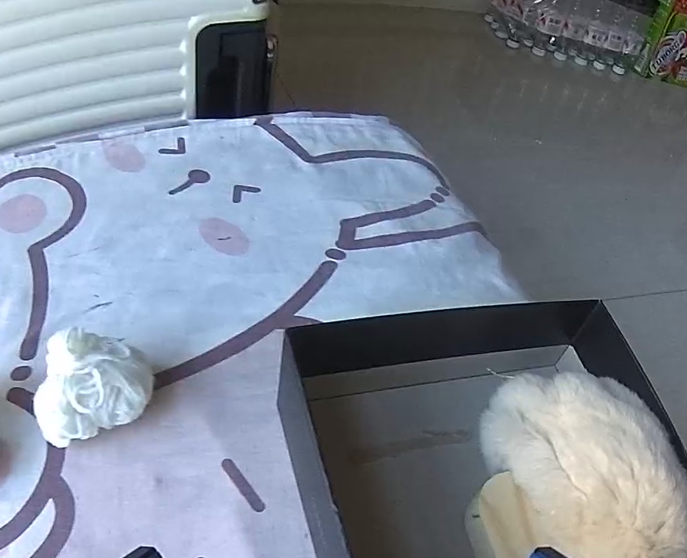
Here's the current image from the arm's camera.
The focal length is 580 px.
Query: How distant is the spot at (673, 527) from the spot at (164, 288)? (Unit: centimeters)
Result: approx 33.8 centimeters
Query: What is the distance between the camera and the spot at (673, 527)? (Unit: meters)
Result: 0.226 meters or so.
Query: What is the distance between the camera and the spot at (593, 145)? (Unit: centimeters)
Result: Maybe 101.5 centimeters.
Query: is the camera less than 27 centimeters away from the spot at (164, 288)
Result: No
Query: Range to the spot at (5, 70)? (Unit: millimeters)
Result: Roughly 419 millimeters.
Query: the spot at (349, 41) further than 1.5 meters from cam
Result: No
